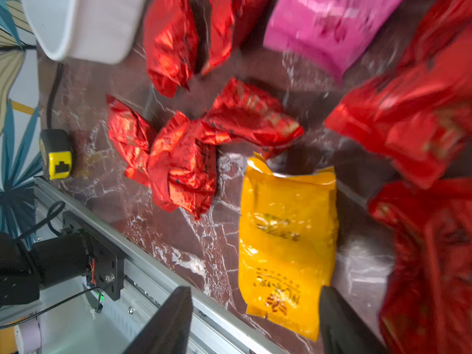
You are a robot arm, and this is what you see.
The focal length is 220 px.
How far apart are the fingertips and the orange-yellow packet located at (286, 243)?
A. 2.6 in
B. 1.3 in
B. 1.3 in
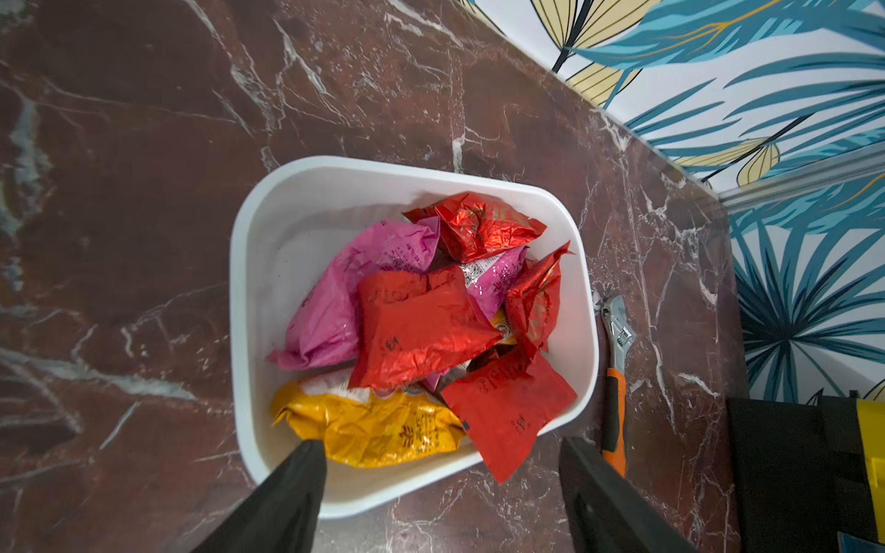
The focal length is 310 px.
How far apart are the fingertips and the yellow bag located at (374, 426)?
A. 5.6 in
B. 3.3 in
B. 3.3 in
